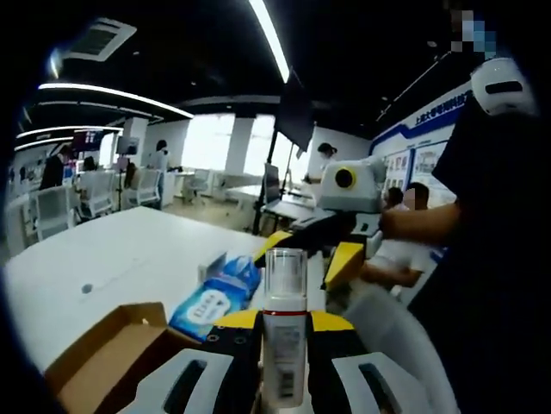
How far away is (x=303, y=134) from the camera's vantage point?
1079mm

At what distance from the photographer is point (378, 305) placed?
11.70 inches

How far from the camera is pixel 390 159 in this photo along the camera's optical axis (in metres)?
2.561

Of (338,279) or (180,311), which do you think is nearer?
(338,279)

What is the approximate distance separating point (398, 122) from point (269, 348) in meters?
3.387

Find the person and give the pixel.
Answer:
(486,259)

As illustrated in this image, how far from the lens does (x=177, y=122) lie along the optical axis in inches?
163.64

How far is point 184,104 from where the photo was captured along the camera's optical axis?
344.0cm

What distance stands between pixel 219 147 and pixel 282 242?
500.7cm

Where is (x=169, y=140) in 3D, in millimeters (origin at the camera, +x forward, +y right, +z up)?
(4269, -3540, 2611)

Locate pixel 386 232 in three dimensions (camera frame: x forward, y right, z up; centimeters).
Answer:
(25.9, 16.1, -1.1)

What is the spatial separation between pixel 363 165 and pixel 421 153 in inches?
88.16

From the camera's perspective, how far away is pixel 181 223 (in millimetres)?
816

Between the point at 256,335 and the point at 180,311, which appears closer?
the point at 256,335

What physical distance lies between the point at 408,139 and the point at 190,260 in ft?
9.257

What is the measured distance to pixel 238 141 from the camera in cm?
431.3

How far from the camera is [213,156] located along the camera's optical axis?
14.522ft

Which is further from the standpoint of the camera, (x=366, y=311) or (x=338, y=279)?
(x=366, y=311)
